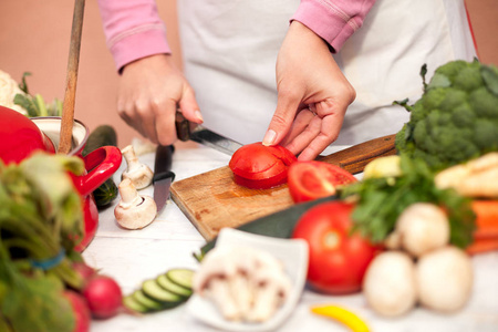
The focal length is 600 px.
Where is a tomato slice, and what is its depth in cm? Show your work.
Location: (315, 179)
Opposite edges: (289, 183), (353, 175)
Span in pixels = sqrt((353 - 289)**2 + (183 - 175)**2) = 64 px
Actual span ~ 6.7 cm
Distance from the camera = focal length * actual span / span in pixels = 600 * 6.7 / 64 = 62.8 cm
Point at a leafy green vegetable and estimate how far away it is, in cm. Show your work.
Location: (404, 195)
Opposite edges: (341, 195), (471, 210)
Span in pixels = sqrt((471 - 341)**2 + (210 - 195)**2) = 131 px
Actual span ~ 10.6 cm
Distance from the camera = focal length * actual span / span in pixels = 600 * 10.6 / 131 = 48.5 cm
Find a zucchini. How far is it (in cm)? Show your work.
Location: (272, 224)
Opposite edges: (194, 255), (338, 197)
Span in pixels = sqrt((338 - 194)**2 + (255 - 197)**2) = 155 px
Actual span ~ 14.3 cm
Distance from the camera = focal length * actual span / span in pixels = 600 * 14.3 / 155 = 55.4 cm
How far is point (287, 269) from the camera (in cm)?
48.9
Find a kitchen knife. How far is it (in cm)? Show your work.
Location: (163, 175)
Opposite edges: (159, 211), (166, 145)
Span in pixels = sqrt((166 - 159)**2 + (211 - 145)**2) = 66 px
Actual span ~ 8.5 cm
Distance from the camera = focal length * actual span / span in pixels = 600 * 8.5 / 66 = 77.3 cm
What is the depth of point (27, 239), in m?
0.45
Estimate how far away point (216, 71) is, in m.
0.97
